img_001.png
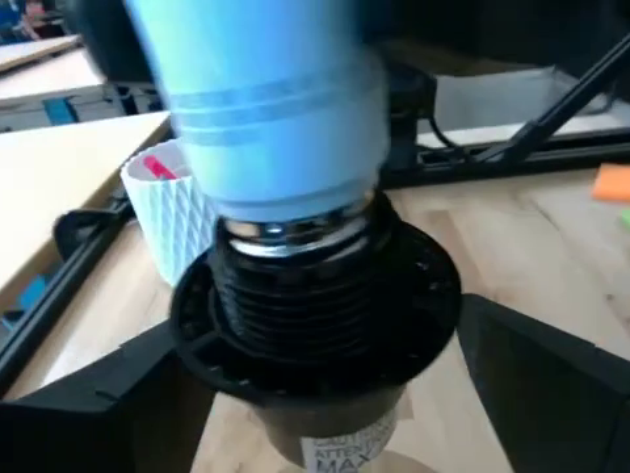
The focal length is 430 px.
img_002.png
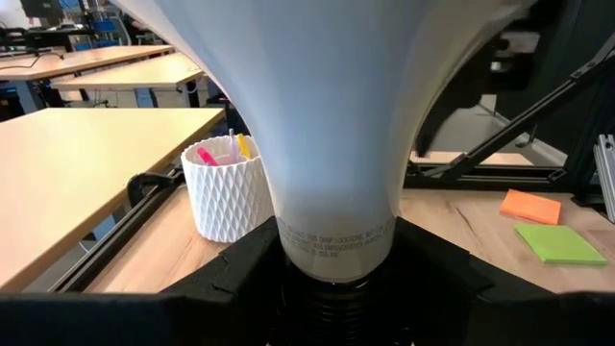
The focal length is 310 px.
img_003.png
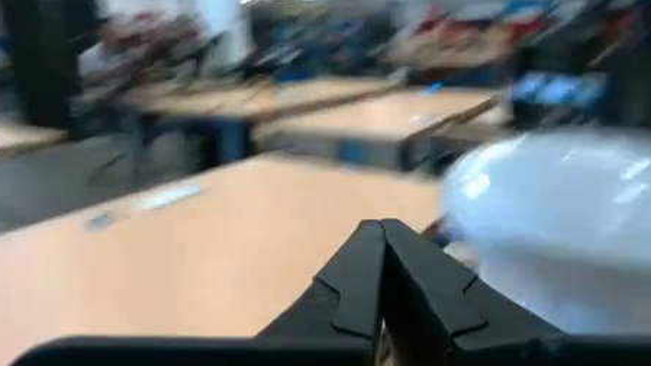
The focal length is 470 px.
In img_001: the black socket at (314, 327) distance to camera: 70 mm
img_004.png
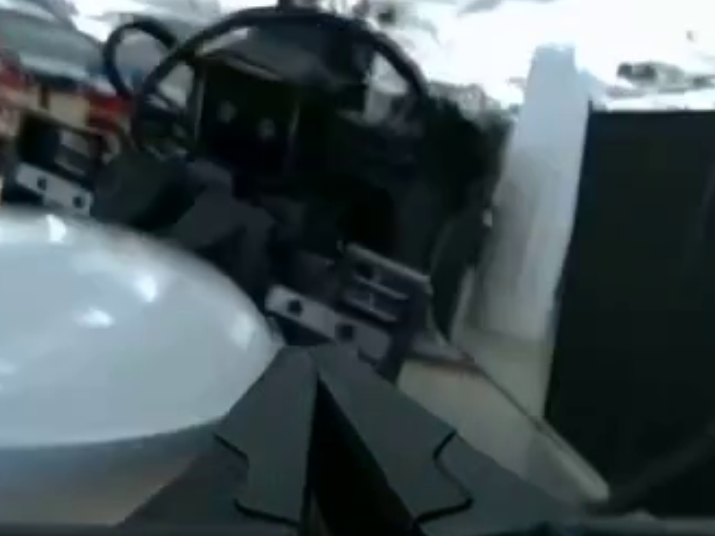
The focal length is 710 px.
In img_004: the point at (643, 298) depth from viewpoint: 3029 mm
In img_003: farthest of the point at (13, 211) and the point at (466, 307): The point at (13, 211)
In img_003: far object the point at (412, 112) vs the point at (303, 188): The point at (412, 112)
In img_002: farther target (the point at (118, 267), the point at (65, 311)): The point at (118, 267)
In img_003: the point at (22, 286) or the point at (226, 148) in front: The point at (22, 286)
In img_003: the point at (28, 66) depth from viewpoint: 3300 mm
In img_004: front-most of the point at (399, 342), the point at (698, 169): The point at (399, 342)
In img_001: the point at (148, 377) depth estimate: 63 mm
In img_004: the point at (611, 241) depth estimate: 3307 mm
